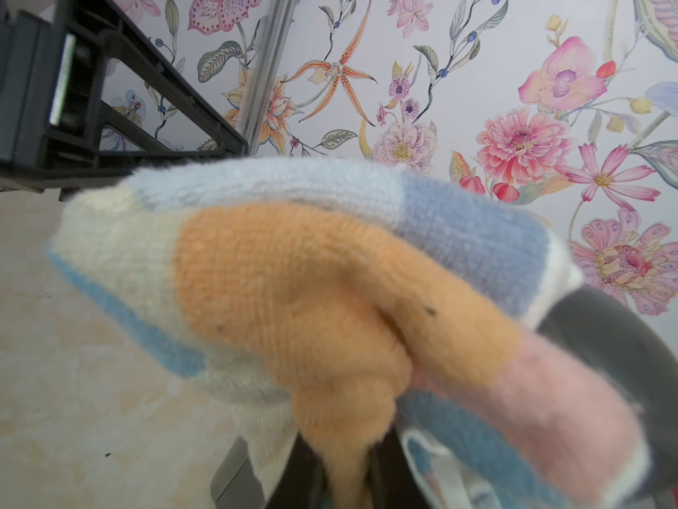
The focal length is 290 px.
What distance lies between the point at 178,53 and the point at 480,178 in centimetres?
54.4

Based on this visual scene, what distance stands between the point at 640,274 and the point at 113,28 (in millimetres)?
609

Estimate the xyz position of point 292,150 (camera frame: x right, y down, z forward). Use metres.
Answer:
(-0.110, -0.227, 0.660)

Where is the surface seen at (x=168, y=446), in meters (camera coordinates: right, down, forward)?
(-0.167, 0.174, 0.286)

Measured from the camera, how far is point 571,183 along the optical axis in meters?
0.416

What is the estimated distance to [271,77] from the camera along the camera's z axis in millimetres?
613

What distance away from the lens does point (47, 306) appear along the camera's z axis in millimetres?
315

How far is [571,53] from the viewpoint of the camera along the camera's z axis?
0.373 metres

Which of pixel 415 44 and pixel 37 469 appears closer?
pixel 37 469

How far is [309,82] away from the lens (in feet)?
1.921

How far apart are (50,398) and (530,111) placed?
65.7 centimetres

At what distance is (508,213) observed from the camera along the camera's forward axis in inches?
2.66

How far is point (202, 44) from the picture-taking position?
0.484 meters

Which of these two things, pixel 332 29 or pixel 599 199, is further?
pixel 332 29

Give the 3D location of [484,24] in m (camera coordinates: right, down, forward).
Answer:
(0.218, -0.320, 0.411)

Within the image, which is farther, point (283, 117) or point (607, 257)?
point (283, 117)

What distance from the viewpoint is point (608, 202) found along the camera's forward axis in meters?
0.401

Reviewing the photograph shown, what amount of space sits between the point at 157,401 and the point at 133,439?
0.110ft

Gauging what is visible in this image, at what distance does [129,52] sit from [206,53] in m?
0.510

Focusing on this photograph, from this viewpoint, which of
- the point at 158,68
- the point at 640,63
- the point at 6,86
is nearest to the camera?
the point at 6,86

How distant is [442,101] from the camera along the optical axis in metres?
0.470

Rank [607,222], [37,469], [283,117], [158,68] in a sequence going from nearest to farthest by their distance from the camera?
[158,68] < [37,469] < [607,222] < [283,117]

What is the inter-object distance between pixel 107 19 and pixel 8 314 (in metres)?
0.359
